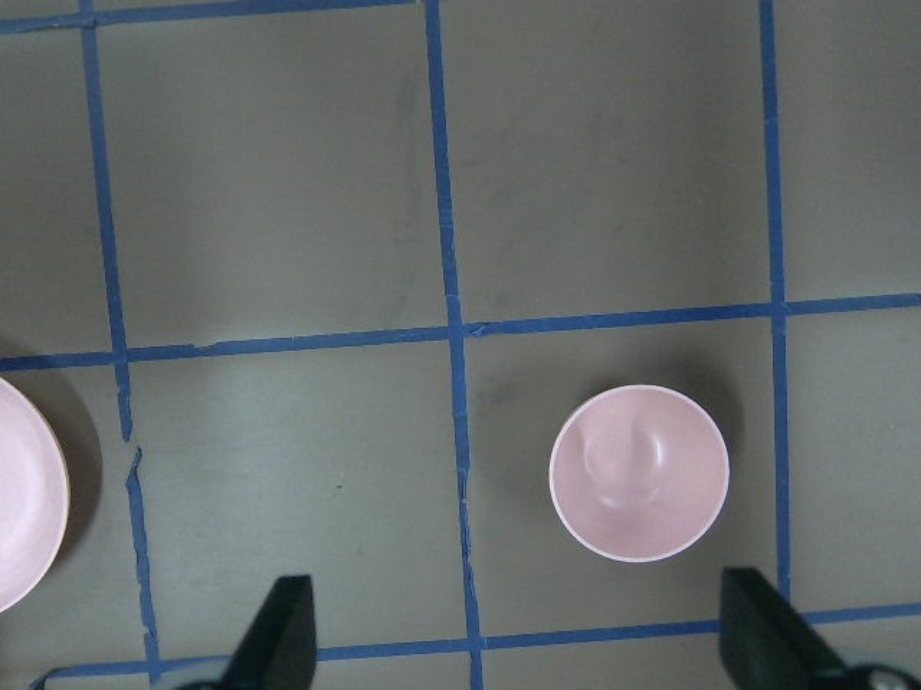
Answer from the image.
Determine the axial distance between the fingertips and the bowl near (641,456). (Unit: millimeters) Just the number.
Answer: 318
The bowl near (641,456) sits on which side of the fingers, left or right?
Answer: right
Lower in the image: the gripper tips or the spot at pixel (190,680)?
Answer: the spot at pixel (190,680)
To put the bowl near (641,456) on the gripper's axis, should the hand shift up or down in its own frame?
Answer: down
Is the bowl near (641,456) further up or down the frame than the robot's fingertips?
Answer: up
